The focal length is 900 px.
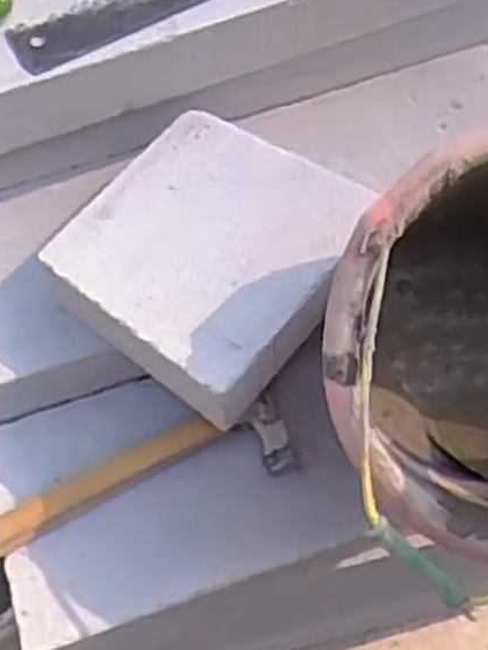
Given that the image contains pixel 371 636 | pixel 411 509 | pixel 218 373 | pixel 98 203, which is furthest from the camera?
pixel 371 636

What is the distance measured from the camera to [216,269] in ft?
2.36

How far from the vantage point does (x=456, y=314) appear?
78.9 centimetres

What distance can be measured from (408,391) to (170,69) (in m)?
0.34

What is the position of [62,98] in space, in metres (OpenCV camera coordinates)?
(-0.154, -0.192, 0.751)

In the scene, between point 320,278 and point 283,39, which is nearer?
point 320,278

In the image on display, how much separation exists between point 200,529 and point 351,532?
5.05 inches

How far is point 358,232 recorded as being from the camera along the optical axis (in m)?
0.61

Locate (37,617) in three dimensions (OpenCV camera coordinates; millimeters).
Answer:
(-170, 240, 760)

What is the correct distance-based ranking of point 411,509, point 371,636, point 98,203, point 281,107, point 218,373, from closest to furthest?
point 411,509
point 218,373
point 98,203
point 281,107
point 371,636

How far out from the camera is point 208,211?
0.75m

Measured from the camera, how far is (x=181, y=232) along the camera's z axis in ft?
2.43

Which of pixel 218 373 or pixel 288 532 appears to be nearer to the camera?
pixel 218 373

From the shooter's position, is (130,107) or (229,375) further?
(130,107)

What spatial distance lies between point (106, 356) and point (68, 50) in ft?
0.87

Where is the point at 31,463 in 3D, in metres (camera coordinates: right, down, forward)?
(-0.189, 0.122, 0.809)

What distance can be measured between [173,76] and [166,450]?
327 millimetres

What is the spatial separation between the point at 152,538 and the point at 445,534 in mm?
276

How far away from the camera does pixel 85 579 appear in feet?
2.54

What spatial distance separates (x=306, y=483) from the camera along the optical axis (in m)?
0.79

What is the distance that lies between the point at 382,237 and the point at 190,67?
0.928 ft

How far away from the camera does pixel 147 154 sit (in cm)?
77.9

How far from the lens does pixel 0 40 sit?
0.74 meters
